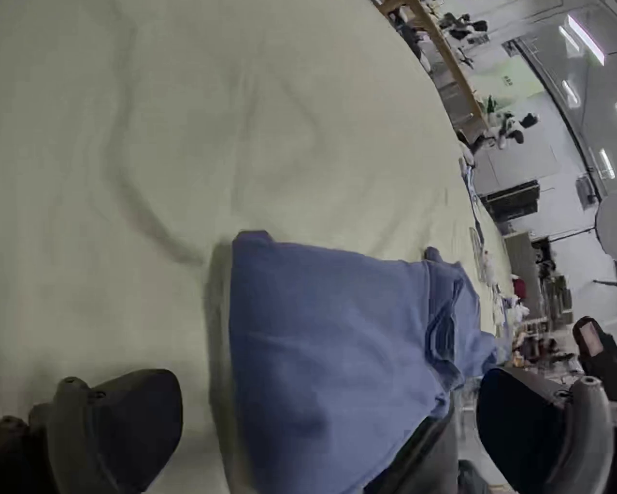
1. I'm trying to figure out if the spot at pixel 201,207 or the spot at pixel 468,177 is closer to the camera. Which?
the spot at pixel 201,207
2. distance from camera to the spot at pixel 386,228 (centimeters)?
25.8 centimetres
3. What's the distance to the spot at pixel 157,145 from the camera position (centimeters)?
11.3 centimetres
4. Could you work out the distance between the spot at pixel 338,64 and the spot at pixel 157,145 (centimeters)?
27.5 centimetres
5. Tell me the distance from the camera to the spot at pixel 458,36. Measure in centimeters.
289.5 centimetres
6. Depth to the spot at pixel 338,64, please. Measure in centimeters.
29.1 centimetres
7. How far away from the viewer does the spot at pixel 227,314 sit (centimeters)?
12.6 centimetres
